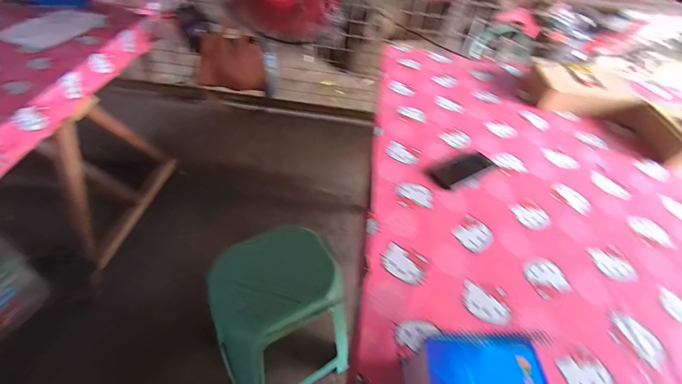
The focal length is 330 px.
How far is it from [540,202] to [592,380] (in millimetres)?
369

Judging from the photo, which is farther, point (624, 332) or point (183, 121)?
point (183, 121)

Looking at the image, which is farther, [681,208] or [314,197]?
[314,197]

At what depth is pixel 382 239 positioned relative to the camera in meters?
0.66

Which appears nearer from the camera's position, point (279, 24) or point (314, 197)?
point (279, 24)

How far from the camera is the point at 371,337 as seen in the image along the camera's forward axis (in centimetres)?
52.0

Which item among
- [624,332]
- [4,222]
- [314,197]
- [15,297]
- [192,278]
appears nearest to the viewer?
[624,332]

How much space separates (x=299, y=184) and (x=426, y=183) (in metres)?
1.21

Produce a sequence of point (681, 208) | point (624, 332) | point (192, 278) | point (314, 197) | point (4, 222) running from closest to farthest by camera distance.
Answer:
1. point (624, 332)
2. point (681, 208)
3. point (4, 222)
4. point (192, 278)
5. point (314, 197)

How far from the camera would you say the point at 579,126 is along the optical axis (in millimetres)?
978

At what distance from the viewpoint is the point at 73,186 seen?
1.14 metres

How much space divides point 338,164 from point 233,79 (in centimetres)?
75.6

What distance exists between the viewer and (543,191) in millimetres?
795

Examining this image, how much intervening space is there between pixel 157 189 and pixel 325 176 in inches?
34.60

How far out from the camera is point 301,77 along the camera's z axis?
1549 millimetres

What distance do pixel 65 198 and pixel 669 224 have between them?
69.57 inches

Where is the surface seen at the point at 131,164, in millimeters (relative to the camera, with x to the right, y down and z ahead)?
(-858, -112, 1316)

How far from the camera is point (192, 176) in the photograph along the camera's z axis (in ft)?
5.19

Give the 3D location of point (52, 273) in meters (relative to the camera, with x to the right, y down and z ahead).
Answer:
(-1.031, 0.291, 1.144)

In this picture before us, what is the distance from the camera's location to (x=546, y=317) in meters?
0.58

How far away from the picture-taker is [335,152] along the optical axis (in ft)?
6.17

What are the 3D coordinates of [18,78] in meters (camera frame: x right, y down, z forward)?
(-0.995, -0.349, 0.977)

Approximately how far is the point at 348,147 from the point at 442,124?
976 millimetres
